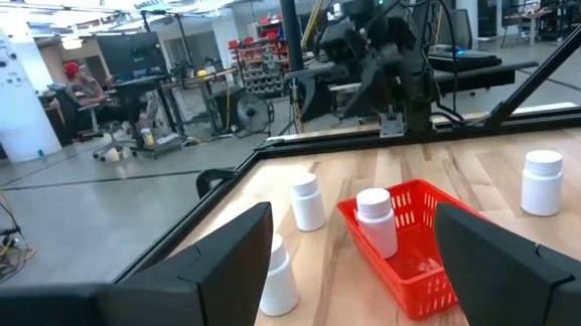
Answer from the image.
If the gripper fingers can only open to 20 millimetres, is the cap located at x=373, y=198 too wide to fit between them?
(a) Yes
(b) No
a

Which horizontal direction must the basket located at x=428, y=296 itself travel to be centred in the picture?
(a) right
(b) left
b

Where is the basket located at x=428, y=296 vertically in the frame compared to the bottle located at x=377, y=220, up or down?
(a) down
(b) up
a

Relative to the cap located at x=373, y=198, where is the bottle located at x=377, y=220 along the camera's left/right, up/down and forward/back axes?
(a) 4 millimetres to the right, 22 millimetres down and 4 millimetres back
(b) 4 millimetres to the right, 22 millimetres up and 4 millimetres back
a

